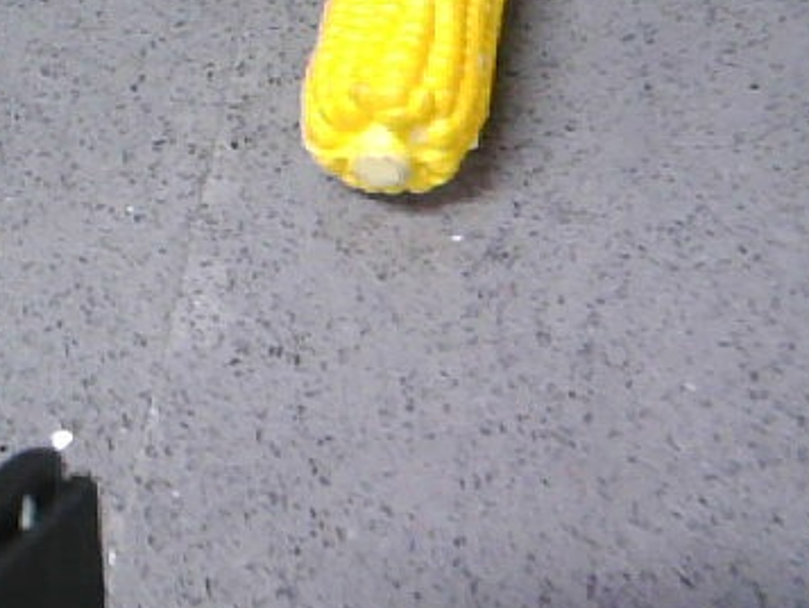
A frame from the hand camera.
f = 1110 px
Teleop check: in the wrist view, should I jog up or down to line up with the corn @ (404,60), and how far, in centimeters?

up 1.0 centimeters

How far laterally do the gripper fingers have to travel to be aligned with the corn @ (404,60), in centimeters?

left 1.2 centimeters

What distance separates the corn @ (404,60) from the camera?
A. 27.5 centimeters
B. 43.7 centimeters
C. 69.4 centimeters

A

